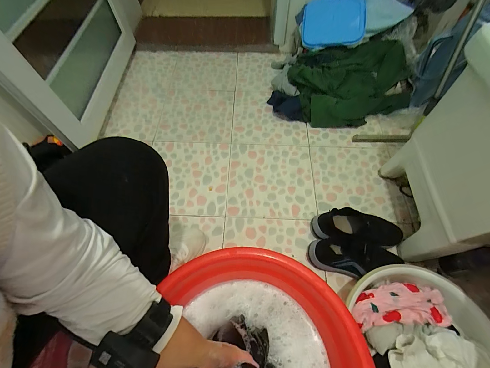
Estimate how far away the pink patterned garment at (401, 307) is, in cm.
51.3
